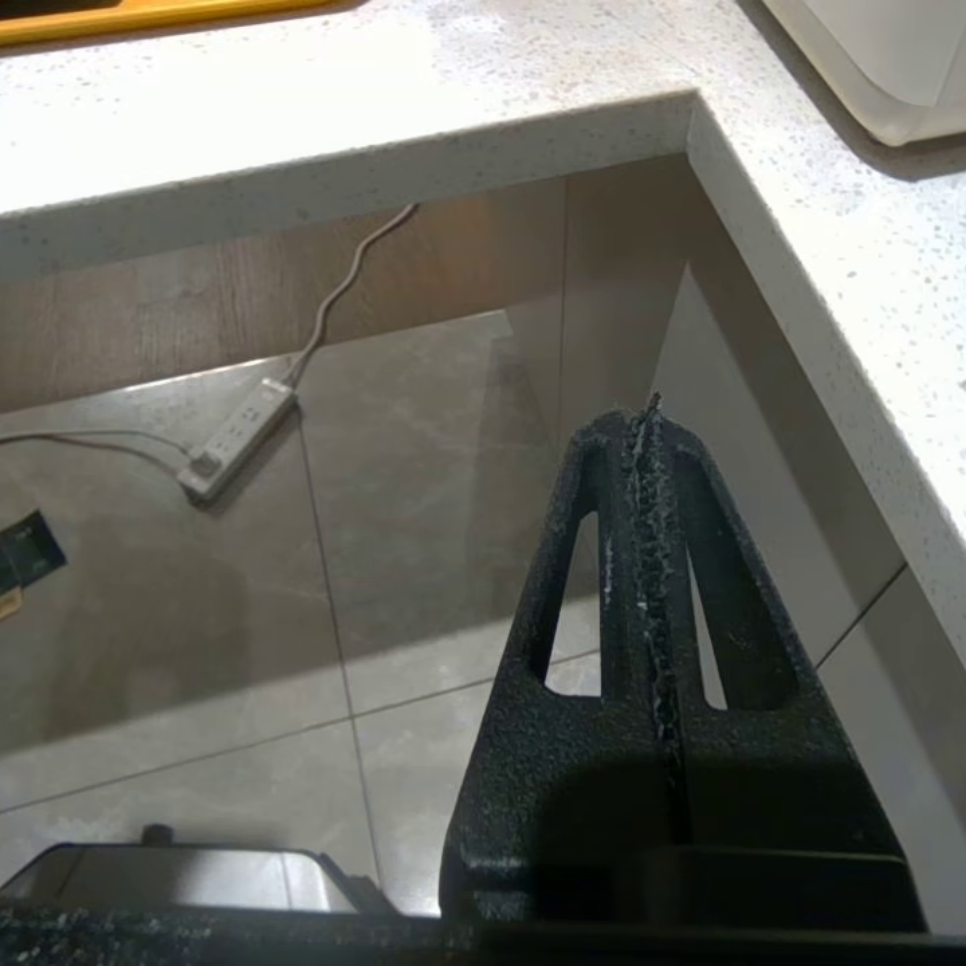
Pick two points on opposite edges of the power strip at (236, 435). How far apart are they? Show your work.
Actual size ~ 21.7 cm
Opposite edges: (188, 493), (281, 383)
Size in the image = sqrt((281 - 188)**2 + (493 - 383)**2) = 144 px
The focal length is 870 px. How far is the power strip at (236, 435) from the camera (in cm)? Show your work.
Depth = focal length * actual size / size in the image = 870 * 21.7 / 144 = 131.1 cm
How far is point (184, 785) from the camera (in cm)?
104.3
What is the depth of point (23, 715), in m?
1.076
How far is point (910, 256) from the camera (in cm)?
36.2
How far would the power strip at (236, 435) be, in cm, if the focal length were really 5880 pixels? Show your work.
Depth = focal length * actual size / size in the image = 5880 * 21.7 / 144 = 886.1 cm
